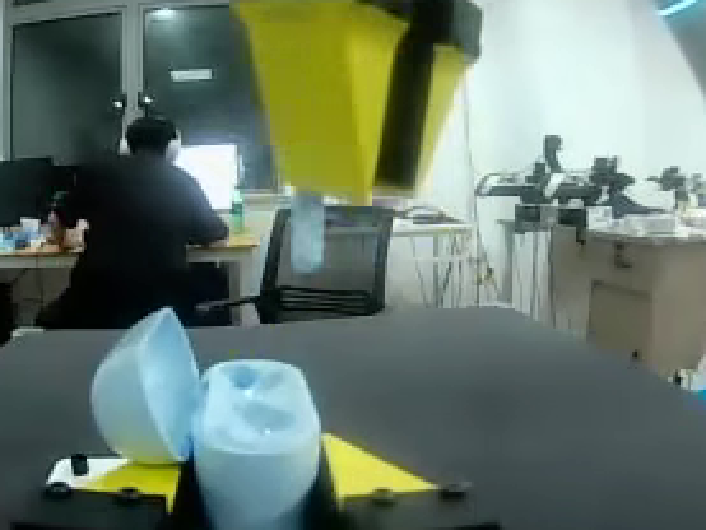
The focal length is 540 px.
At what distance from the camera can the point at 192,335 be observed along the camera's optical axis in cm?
64.6

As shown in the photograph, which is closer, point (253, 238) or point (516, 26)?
point (253, 238)

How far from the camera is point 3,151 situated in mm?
2508

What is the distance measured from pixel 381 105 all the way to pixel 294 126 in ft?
0.05

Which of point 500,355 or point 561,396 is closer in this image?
point 561,396

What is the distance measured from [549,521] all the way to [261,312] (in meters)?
1.54

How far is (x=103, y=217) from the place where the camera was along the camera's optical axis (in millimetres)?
1557

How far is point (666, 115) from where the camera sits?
2.99 meters

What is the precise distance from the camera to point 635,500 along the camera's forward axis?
0.828 feet

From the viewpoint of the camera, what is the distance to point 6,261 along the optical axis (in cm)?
177.1

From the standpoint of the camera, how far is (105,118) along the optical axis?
2657mm

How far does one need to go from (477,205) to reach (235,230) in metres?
1.27

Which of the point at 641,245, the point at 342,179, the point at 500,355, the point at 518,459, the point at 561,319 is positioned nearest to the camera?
the point at 342,179

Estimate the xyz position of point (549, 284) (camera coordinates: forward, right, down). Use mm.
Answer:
(2233, 860, 88)

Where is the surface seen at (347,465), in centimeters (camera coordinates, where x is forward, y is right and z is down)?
(10.2, 0.0, 4.0)

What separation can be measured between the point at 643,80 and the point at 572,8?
2.149 feet

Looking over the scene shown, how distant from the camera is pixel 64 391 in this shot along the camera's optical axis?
43.4 centimetres

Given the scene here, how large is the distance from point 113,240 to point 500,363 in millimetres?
1382

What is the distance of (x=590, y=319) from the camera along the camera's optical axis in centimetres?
190.7

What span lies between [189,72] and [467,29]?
2933 millimetres

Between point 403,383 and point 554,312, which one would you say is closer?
point 403,383

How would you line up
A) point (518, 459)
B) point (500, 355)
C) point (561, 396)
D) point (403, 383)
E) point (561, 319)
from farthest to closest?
point (561, 319) > point (500, 355) > point (403, 383) > point (561, 396) > point (518, 459)

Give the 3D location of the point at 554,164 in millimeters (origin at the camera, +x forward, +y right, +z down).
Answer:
(2147, 869, -410)
